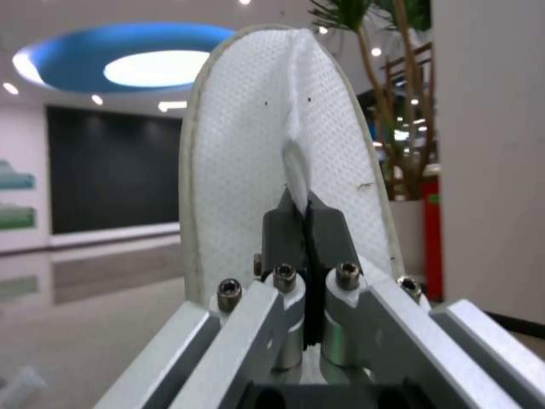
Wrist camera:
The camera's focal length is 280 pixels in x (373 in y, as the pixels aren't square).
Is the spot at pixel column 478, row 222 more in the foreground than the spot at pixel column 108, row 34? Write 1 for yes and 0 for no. 1
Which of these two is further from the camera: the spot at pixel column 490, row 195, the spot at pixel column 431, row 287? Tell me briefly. the spot at pixel column 431, row 287
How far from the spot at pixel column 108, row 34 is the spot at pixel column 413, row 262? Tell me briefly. ~4.64 m
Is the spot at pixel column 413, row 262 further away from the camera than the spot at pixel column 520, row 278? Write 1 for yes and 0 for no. 1
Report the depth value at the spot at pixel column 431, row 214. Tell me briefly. Approximately 1.69 m.
